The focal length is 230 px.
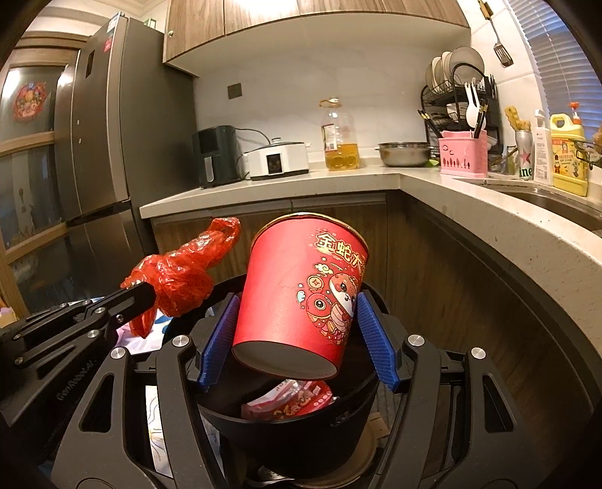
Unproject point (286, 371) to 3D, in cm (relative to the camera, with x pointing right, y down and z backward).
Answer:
(-0.6, 7.0, -10.6)

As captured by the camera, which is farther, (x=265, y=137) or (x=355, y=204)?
(x=265, y=137)

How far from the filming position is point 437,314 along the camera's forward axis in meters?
0.416

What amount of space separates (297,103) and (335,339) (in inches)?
50.00

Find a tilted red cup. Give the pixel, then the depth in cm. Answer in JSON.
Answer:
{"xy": [301, 301], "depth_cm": 9.7}

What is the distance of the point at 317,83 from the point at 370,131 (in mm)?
395

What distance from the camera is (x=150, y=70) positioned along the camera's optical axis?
70.6cm

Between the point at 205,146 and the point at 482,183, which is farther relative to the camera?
the point at 205,146

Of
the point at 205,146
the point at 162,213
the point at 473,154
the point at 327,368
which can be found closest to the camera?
the point at 327,368

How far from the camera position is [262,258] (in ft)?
0.406

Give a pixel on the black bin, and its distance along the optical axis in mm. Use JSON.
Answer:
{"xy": [293, 433], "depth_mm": 113}

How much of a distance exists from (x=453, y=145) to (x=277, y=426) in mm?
720

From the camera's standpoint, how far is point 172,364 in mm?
61

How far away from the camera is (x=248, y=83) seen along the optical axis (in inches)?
42.59

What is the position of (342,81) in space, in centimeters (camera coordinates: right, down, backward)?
(23.9, -85.8, -100.9)

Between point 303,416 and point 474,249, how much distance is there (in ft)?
1.079

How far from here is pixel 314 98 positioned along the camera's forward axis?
42.11 inches

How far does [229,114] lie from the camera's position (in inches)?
45.57

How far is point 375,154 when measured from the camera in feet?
3.647
